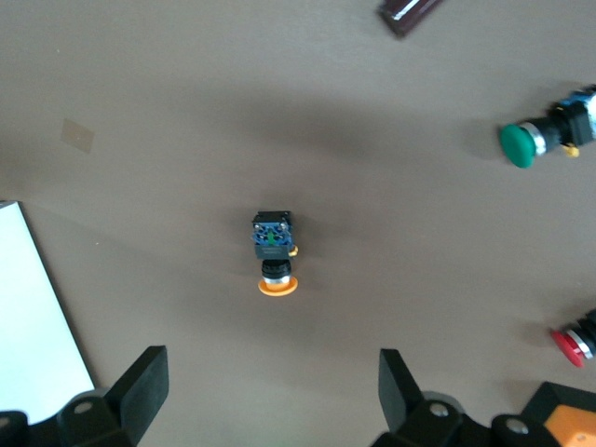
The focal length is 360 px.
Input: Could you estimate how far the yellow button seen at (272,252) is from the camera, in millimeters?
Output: 339
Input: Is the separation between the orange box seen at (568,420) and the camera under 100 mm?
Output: No.
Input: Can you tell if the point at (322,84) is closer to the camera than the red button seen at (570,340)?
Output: Yes.
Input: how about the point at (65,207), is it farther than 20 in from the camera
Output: No.
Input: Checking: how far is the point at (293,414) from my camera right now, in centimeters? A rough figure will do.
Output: 47
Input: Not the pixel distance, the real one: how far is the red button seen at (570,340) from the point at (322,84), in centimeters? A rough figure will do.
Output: 35
